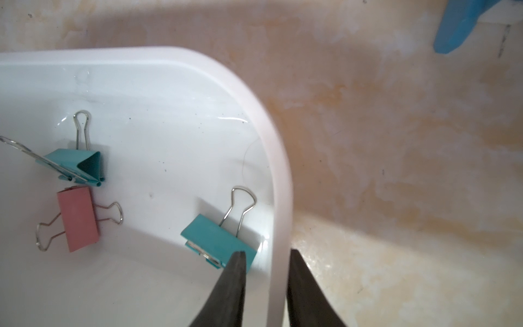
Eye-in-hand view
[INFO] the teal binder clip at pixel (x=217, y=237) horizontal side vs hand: Left
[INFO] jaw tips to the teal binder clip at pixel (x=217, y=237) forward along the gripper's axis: 3.7 centimetres
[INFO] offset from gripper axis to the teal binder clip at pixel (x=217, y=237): 3.4 centimetres left, then 2.2 centimetres down
